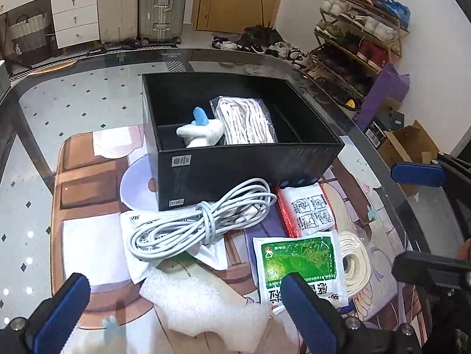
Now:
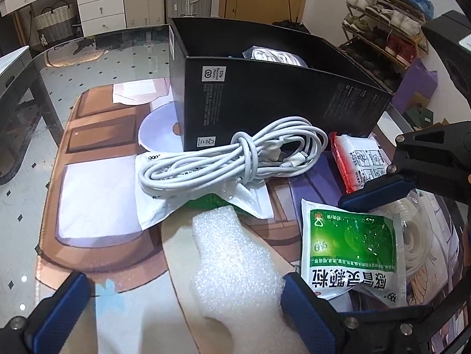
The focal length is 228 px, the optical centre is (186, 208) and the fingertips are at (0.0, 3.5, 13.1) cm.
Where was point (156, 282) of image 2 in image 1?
[145, 316]
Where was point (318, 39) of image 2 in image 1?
[282, 80]
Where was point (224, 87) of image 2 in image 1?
[189, 167]
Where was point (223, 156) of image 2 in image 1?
[189, 226]
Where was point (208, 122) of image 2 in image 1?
[178, 190]
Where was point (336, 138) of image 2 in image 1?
[281, 192]
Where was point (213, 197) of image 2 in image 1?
[183, 253]
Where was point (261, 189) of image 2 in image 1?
[220, 241]
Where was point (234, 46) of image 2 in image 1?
[202, 94]
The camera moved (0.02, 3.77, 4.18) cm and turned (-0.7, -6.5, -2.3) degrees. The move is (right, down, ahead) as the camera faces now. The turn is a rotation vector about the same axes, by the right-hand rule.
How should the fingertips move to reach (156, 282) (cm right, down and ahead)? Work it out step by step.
In image 1: (145, 316)
Lens distortion: too large to triangulate
Estimated depth ≈ 11.3 cm
Right of the camera ≈ -1.6 cm
Down from the camera ≈ 3.8 cm
From the fingertips = (right, down, depth) − fingertips = (-1.6, 3.8, 11.3) − (0.0, 3.5, 13.1) = (-1.6, 0.3, -1.8) cm
Would closing now pinch that exact spot? yes
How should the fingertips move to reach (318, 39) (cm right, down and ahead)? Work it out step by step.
In image 1: (282, 80)
Lens distortion: too large to triangulate
Estimated depth ≈ 16.9 cm
Right of the camera ≈ 14.8 cm
Down from the camera ≈ -18.8 cm
From the fingertips = (right, down, depth) − fingertips = (14.8, -18.8, 16.9) − (0.0, 3.5, 13.1) = (14.8, -22.3, 3.8) cm
Would closing now pinch that exact spot? no
